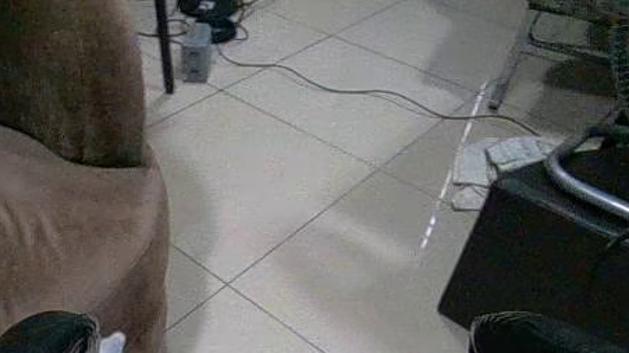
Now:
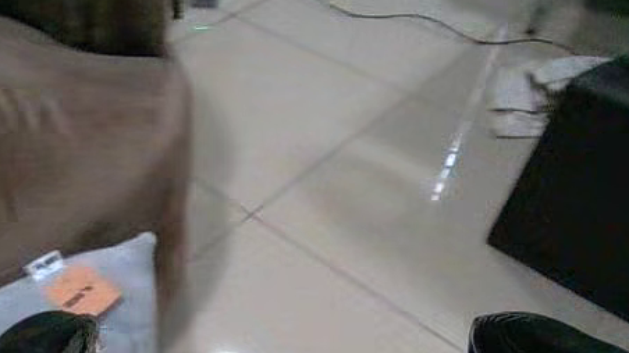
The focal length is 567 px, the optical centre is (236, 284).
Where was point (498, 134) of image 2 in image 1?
[455, 207]
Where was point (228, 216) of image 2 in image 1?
[206, 285]
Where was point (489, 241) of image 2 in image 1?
[439, 309]
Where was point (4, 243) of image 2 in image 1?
hidden
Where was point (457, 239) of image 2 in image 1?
[411, 308]
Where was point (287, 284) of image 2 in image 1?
[256, 349]
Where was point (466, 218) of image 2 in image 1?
[421, 288]
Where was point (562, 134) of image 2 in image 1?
[493, 224]
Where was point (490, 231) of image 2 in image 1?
[440, 300]
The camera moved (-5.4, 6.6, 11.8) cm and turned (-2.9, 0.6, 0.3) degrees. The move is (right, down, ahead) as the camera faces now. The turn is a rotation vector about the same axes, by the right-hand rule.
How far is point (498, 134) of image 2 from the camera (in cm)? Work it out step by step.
Match in image 1: (455, 207)
Lens distortion: small
Corrected for the turn = (455, 207) rotated by (2.9, -0.6, -0.3) degrees = (449, 177)
Disparity in x = 449 - 498 = -49 px
Pixels from centre = 449 - 236 = 213 px
Depth = (focal length * move right - pixels from centre * move ahead) / disparity = (567 * (-5.4) - 213 * 11.8) / (-49) = (-3061.8 - 2513.4) / (-49) = -5575.2 / (-49) = 113.8 cm
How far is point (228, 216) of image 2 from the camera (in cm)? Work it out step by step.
Match in image 1: (206, 285)
Lens distortion: small
Corrected for the turn = (206, 285) rotated by (2.9, -0.6, -0.3) degrees = (200, 256)
Disparity in y = 256 - 216 = 40 px
Pixels from centre = 256 - 284 = -28 px
Depth = (focal length * move down - pixels from centre * move ahead) / disparity = (567 * 6.6 - (-28) * 11.8) / 40 = (3742.2 - (-330.4)) / 40 = 4072.6 / 40 = 101.8 cm
